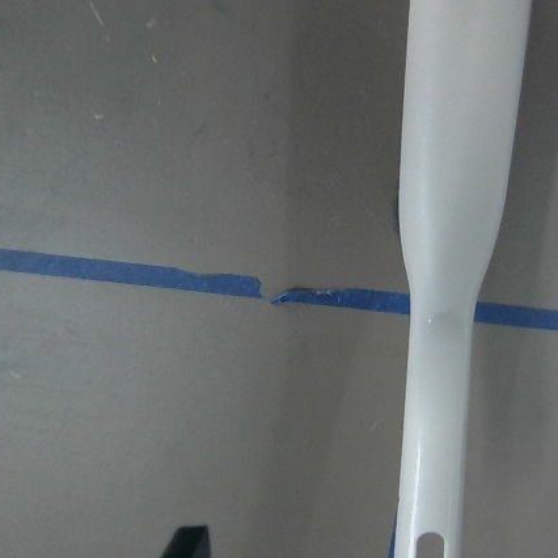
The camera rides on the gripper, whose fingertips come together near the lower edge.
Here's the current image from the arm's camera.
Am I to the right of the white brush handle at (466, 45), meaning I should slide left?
Nope
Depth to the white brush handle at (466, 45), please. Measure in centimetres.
19.6 centimeters
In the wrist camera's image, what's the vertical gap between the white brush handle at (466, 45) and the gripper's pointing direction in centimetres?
Up 14.1 centimeters
